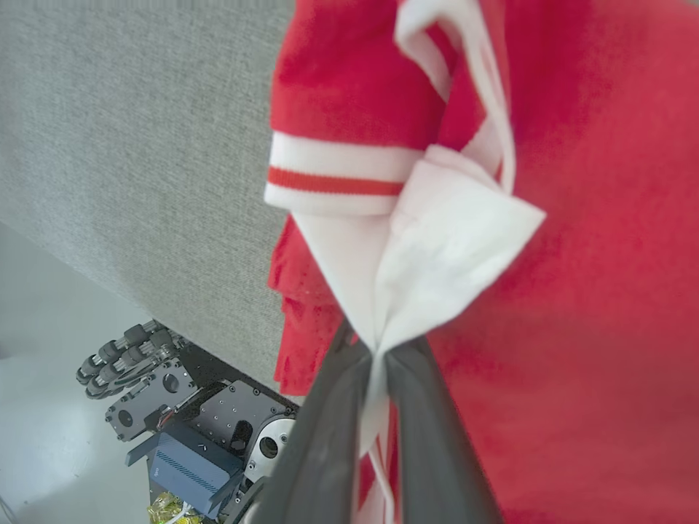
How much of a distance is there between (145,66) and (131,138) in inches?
1.15

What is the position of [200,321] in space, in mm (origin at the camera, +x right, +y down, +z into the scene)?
(-69, 28, 176)

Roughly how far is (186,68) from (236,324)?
0.102 m

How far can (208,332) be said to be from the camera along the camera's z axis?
0.177m

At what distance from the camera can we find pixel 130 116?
14.9cm

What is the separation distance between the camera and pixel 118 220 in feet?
0.546

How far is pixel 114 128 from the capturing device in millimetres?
155

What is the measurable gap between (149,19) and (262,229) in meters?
0.085

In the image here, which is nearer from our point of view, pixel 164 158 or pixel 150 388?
pixel 164 158

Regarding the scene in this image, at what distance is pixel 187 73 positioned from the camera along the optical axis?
131 mm

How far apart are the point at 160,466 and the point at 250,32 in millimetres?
475

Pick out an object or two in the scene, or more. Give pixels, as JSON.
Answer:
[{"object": "garment", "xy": [654, 292]}]

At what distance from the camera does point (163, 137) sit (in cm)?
14.5

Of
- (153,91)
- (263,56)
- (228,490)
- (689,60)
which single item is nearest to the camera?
(689,60)

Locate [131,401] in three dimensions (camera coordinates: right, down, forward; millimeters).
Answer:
(-245, 158, 429)

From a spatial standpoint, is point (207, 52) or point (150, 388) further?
point (150, 388)

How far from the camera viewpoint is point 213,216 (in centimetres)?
14.5

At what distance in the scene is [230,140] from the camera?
131 mm
